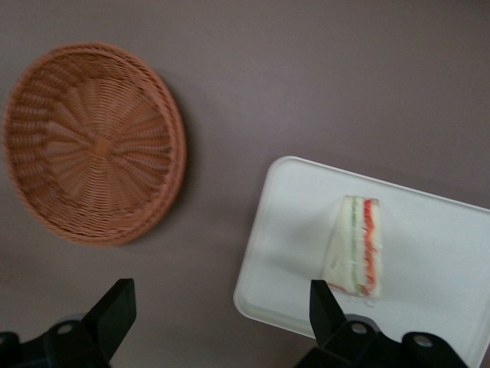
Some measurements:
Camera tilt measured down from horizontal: 80 deg
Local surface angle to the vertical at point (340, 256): 7 deg
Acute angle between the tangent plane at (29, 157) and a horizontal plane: 58 deg
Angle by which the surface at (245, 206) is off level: 0 deg
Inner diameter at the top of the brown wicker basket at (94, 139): 11 inches
